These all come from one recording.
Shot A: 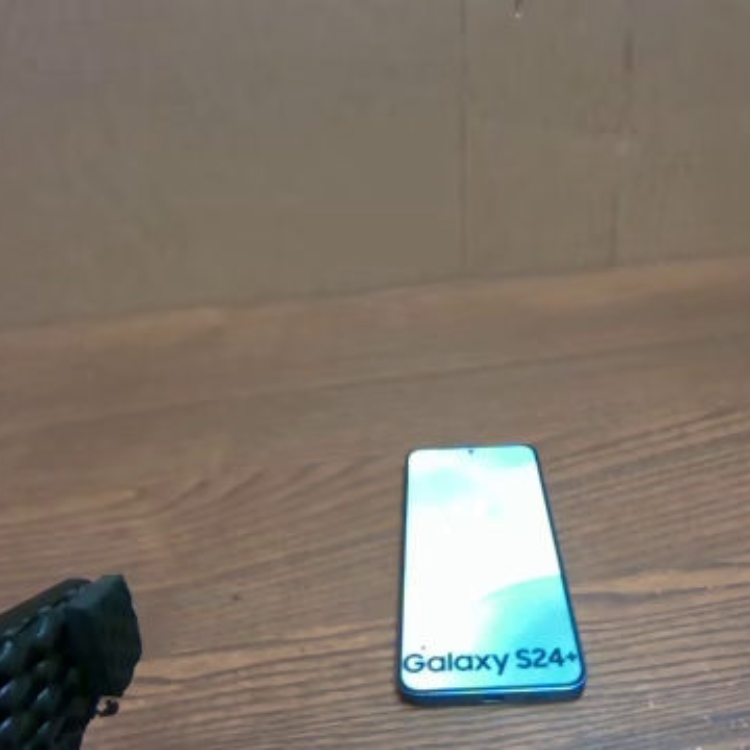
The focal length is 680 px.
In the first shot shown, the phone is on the right.
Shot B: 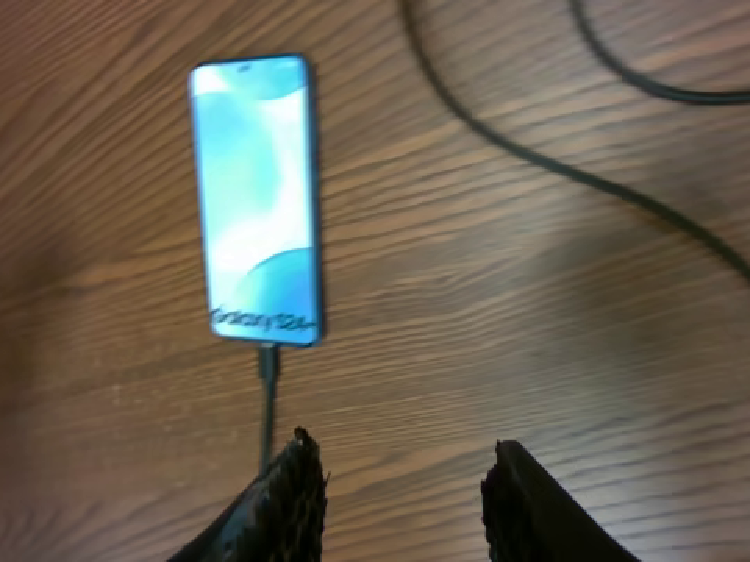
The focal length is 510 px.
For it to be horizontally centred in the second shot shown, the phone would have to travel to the right.
